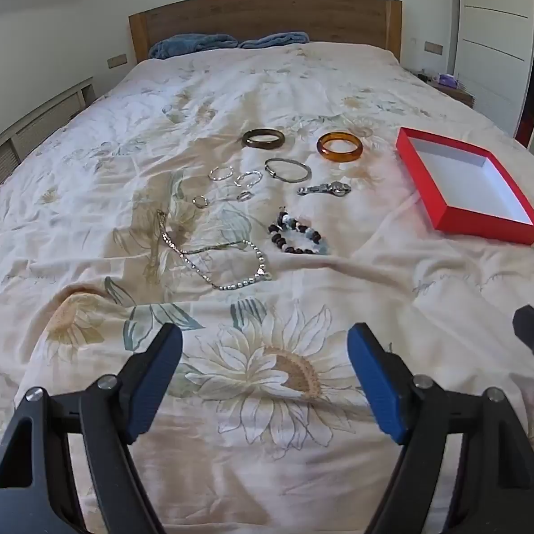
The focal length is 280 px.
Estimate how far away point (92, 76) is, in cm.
152.5
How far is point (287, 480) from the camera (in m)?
0.133
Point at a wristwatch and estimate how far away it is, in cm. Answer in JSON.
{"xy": [326, 189], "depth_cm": 35.4}
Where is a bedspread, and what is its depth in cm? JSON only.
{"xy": [278, 368], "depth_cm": 18.5}
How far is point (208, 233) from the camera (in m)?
0.308
